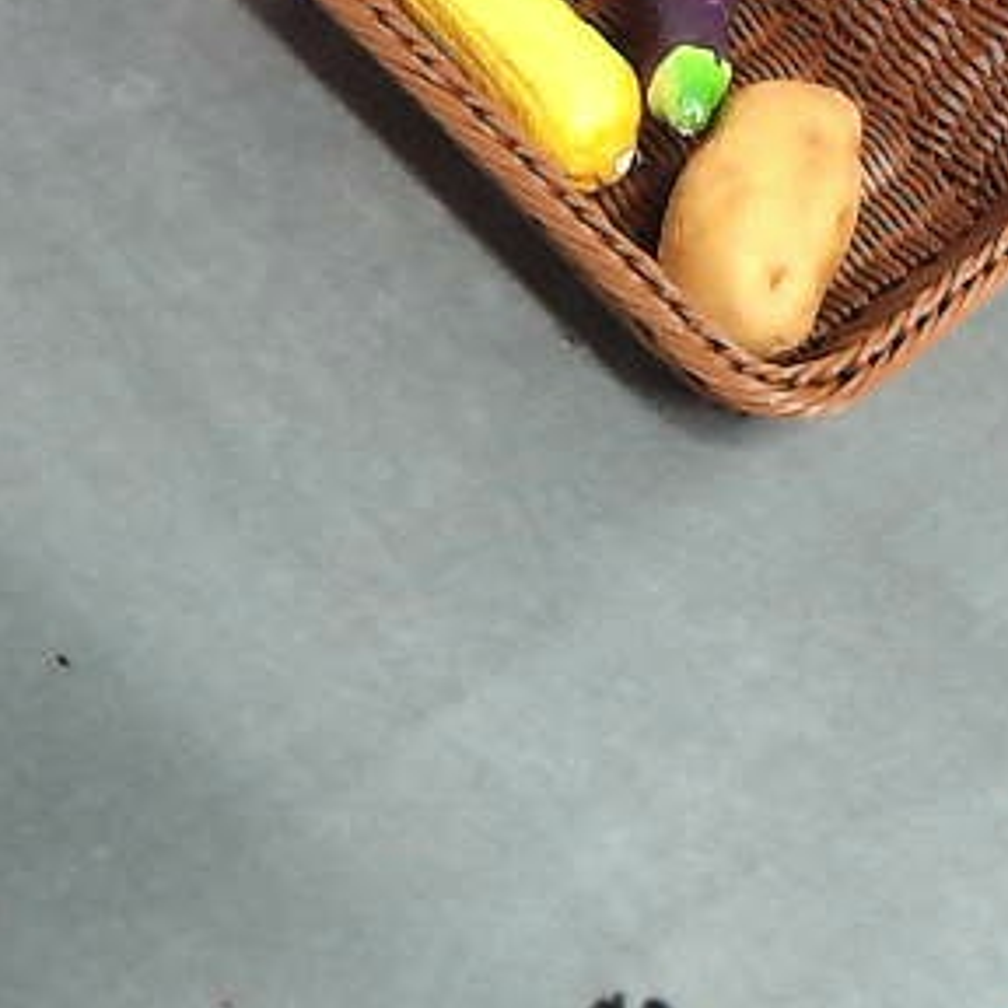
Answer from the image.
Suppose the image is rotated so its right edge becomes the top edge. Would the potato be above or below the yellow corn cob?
above

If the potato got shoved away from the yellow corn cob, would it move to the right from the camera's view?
yes

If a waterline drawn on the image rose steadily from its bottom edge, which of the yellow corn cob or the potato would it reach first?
the potato

